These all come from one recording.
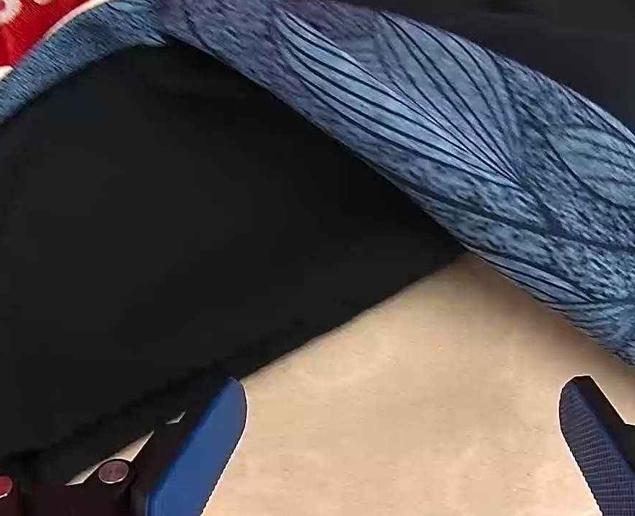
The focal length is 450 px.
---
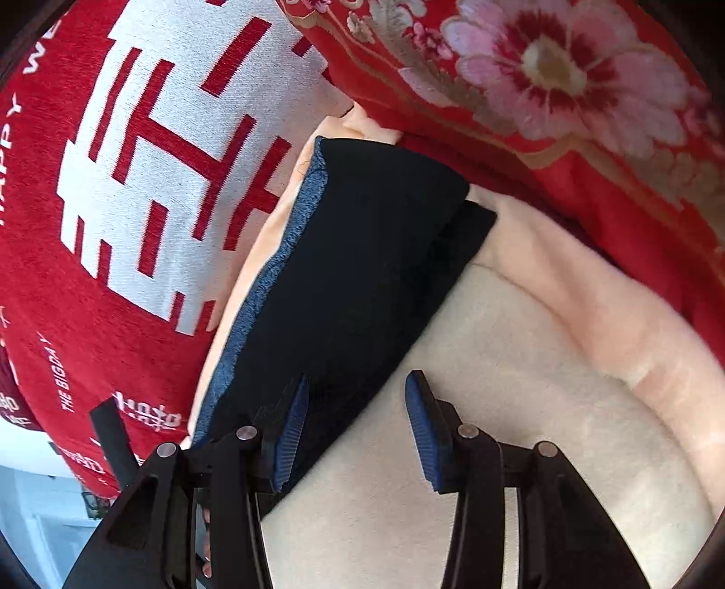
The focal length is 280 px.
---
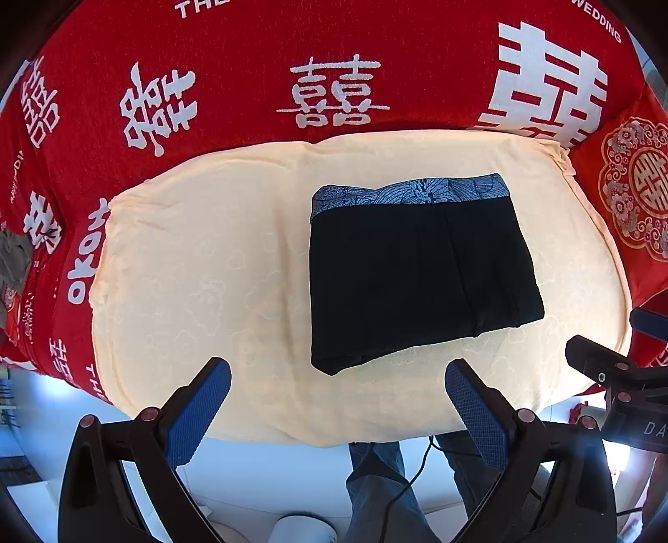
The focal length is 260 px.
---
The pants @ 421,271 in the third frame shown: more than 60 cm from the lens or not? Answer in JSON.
{"estimate": false}
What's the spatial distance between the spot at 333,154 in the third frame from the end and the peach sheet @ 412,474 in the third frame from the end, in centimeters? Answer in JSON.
{"estimate_cm": 10.8}
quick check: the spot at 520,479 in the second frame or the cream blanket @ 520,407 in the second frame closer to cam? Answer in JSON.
{"estimate": "spot at 520,479 in the second frame"}
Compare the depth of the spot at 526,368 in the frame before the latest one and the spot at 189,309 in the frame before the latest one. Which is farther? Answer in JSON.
{"estimate": "spot at 189,309 in the frame before the latest one"}
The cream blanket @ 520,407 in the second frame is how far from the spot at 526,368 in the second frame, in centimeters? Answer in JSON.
{"estimate_cm": 1.5}
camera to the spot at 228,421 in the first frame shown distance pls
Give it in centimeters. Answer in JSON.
{"estimate_cm": 10.4}
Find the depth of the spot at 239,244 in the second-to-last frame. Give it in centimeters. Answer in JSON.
{"estimate_cm": 24.8}
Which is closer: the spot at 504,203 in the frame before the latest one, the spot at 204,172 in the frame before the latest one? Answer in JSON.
{"estimate": "spot at 504,203 in the frame before the latest one"}
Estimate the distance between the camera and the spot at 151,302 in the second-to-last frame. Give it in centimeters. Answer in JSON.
{"estimate_cm": 24.7}
